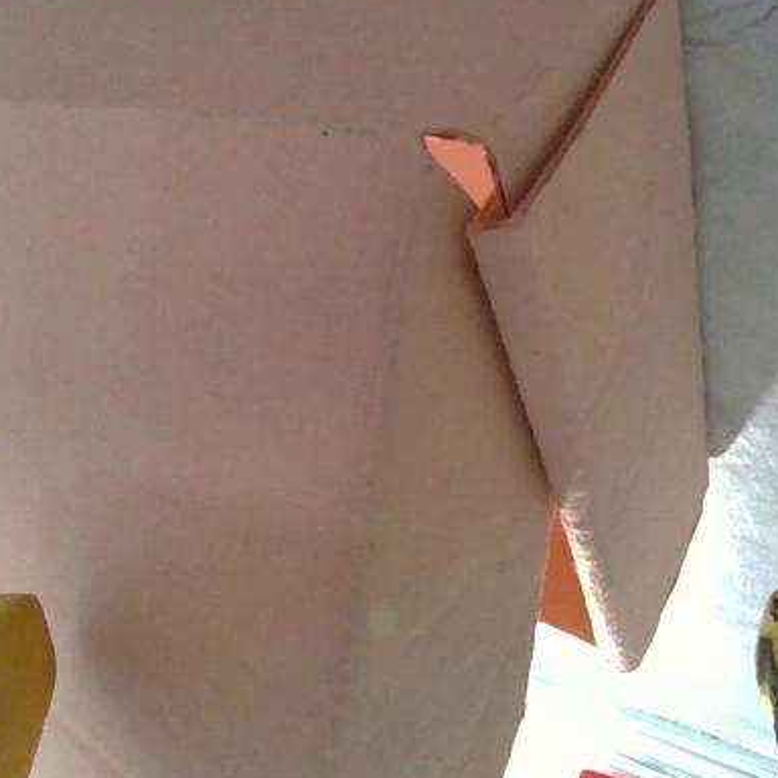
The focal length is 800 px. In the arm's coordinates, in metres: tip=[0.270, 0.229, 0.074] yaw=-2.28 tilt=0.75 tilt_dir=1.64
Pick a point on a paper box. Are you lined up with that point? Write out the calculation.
Paper box: pixel (152, 333)
Spot straight below the gripper: (627, 273)
Offset right in the picture: about -0.035 m
Offset up in the picture: about 0.028 m, after correcting for the viewing angle (in raw pixels, the point is below the landing spot)
Picture right, in the arm's axes = (cos(yaw), sin(yaw)) = (cos(-2.28), sin(-2.28)) = (-0.651, -0.759)
Picture up, in the arm's axes = (-sin(yaw), cos(yaw)) = (0.759, -0.651)
Move = offset right * picture right + offset up * picture up = -0.035 * (-0.651, -0.759) + 0.028 * (0.759, -0.651) = (0.044, 0.008) m
Goal = tip + move = (0.270, 0.229) + (0.044, 0.008) = (0.314, 0.237) m
Distance to move = sqrt(0.044^2 + 0.008^2) = 0.045 m
Lined up (within 0.02 m)? 0.045 >= 0.02, so no
